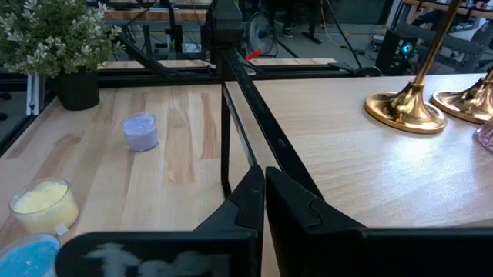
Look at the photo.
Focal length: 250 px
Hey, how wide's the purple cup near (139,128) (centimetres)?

4.5cm

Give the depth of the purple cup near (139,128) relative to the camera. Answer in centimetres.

37.9cm

